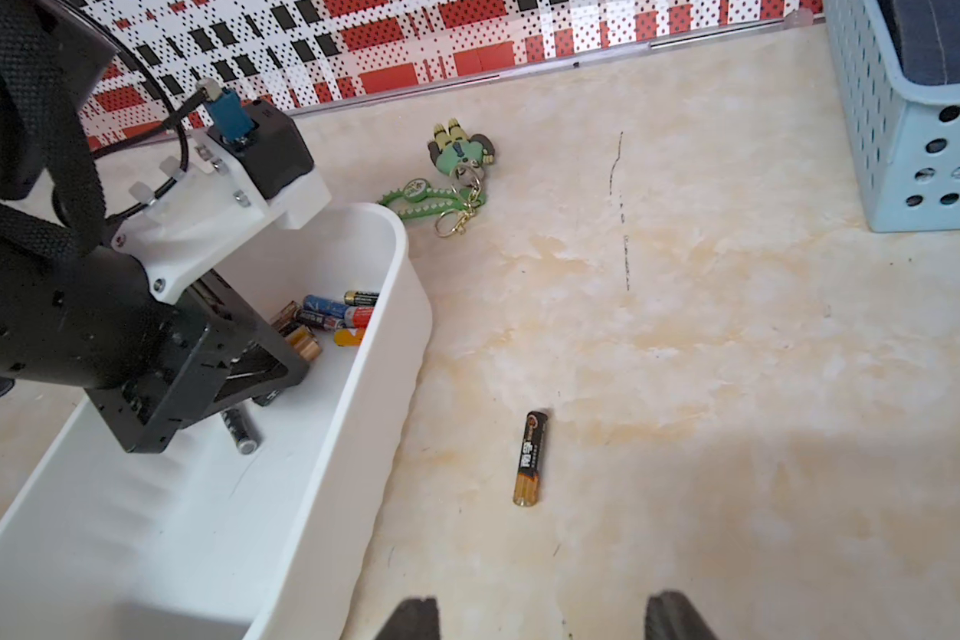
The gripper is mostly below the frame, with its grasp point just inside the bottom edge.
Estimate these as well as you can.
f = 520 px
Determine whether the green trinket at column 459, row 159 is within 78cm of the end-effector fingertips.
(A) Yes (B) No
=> A
